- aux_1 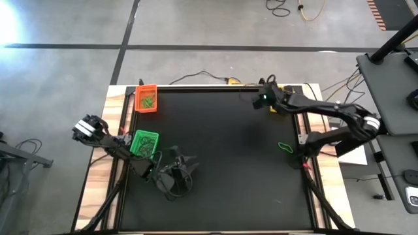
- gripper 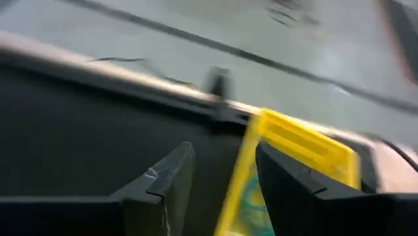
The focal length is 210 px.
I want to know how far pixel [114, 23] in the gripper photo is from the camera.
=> 1278 millimetres
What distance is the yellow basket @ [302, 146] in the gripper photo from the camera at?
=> 232 millimetres
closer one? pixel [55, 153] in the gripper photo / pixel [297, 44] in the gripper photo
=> Pixel [55, 153] in the gripper photo
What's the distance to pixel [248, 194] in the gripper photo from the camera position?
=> 222 millimetres
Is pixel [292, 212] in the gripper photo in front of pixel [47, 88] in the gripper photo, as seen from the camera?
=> Yep
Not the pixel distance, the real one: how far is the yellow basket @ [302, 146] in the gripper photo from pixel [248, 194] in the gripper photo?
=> 78 millimetres
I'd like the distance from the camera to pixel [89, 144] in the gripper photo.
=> 223 millimetres
